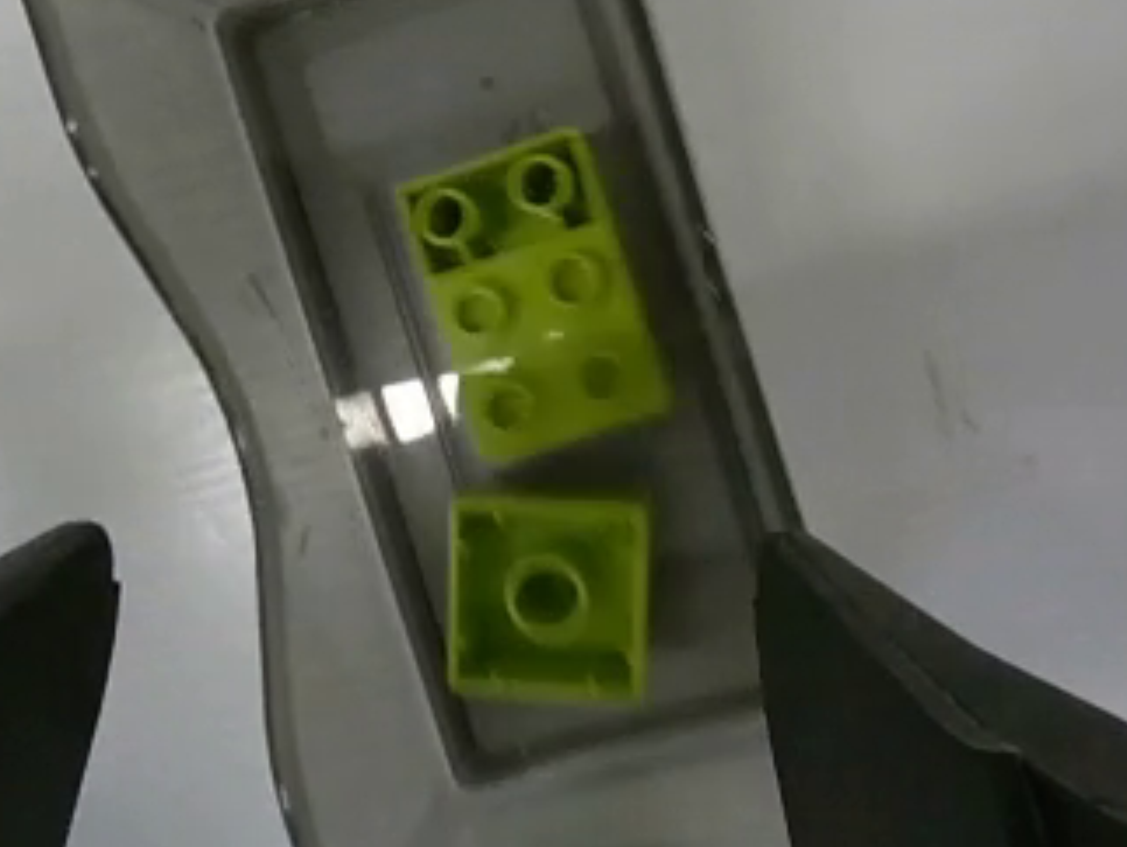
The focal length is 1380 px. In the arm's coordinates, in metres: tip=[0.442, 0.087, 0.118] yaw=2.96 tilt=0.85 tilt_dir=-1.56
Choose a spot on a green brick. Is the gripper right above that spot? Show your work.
Green brick: pixel (516, 243)
Spot straight below the gripper: (552, 485)
Offset right in the picture ≈ -0.006 m
Offset up in the picture ≈ 0.040 m
Picture right, in the arm's axes = (cos(yaw), sin(yaw)) = (cos(2.96), sin(2.96)) = (-0.984, 0.181)
Picture up, in the arm's axes = (-sin(yaw), cos(yaw)) = (-0.181, -0.984)
Move = offset right × picture right + offset up × picture up = -0.006 × (-0.984, 0.181) + 0.040 × (-0.181, -0.984) = (-0.001, -0.040) m
Target = tip + move = (0.442, 0.087) + (-0.001, -0.040) = (0.441, 0.047) m
Length of the move = √((-0.001)² + (-0.040)²) = 0.040 m
Lined up (within 0.02 m)? 0.040 ≥ 0.02, so no
